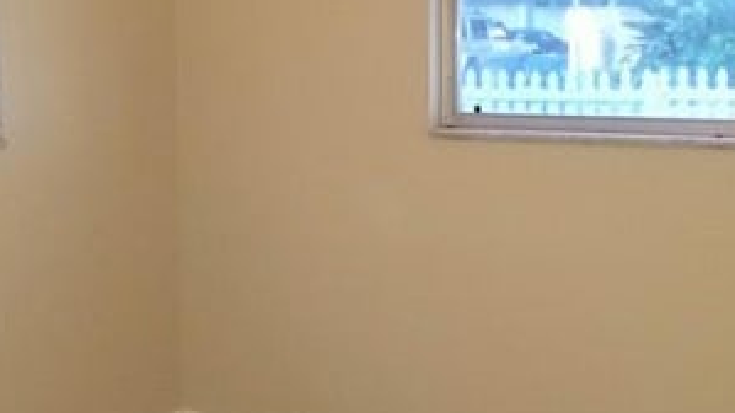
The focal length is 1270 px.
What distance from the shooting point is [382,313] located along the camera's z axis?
153 inches

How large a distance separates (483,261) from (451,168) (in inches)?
11.2

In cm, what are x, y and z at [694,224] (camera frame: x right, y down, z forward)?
(86, 5, 337)

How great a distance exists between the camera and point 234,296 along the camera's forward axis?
13.6 feet

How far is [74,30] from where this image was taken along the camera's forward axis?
12.3 feet

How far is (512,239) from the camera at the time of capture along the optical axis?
363 cm

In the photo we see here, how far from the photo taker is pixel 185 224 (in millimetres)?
4199

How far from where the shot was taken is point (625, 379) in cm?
352

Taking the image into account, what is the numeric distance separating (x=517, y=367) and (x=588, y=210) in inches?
20.2

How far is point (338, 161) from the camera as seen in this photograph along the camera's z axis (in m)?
3.88

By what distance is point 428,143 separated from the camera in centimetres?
372

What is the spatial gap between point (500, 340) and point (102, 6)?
156 cm

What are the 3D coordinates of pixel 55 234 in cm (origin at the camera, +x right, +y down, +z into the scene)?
(-92, 8, 375)

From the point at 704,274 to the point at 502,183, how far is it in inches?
24.0

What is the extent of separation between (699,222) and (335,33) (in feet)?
3.96

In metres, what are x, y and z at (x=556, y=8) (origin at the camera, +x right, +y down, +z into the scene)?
(0.53, -0.56, 3.57)

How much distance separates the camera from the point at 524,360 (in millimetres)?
3666

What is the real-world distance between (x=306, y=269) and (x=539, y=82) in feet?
3.13
